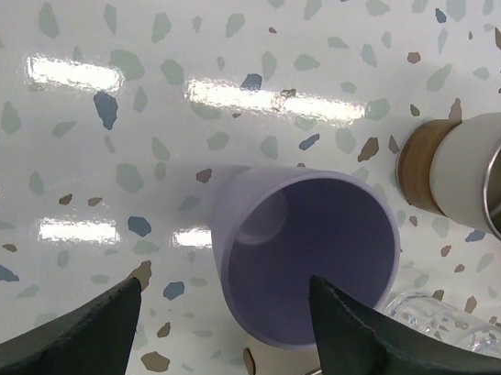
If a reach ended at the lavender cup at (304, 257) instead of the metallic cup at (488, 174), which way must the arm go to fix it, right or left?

right

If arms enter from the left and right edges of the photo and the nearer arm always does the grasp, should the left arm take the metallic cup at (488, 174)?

no

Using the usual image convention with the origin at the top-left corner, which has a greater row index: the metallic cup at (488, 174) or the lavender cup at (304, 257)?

the lavender cup

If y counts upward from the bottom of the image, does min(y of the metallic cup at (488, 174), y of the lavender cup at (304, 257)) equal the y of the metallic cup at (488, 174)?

no

